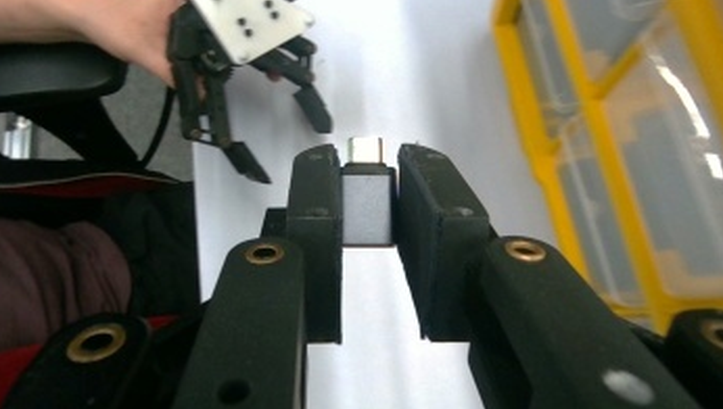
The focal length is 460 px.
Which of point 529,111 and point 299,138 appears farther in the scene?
point 299,138

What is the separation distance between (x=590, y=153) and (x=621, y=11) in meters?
0.090

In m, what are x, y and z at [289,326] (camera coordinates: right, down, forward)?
(-0.009, 0.016, 0.058)

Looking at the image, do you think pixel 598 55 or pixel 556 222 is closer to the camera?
pixel 598 55

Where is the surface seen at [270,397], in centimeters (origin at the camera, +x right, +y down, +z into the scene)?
(-1.0, 2.0, 4.8)

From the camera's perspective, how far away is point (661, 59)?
0.666 ft

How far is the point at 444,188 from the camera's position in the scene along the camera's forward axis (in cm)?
8.7

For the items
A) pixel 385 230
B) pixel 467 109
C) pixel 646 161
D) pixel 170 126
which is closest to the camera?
pixel 385 230

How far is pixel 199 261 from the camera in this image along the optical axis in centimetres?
39.5

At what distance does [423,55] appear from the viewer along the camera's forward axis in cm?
42.0

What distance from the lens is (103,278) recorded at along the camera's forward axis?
0.414 meters

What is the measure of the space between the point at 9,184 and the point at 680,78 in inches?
19.58

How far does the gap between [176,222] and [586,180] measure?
0.373 meters

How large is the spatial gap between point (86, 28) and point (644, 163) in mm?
372

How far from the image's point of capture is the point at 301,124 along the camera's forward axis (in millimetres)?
415

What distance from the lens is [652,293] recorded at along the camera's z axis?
240 millimetres

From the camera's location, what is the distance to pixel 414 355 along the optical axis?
36.1 centimetres

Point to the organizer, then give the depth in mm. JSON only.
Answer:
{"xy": [523, 119], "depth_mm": 372}
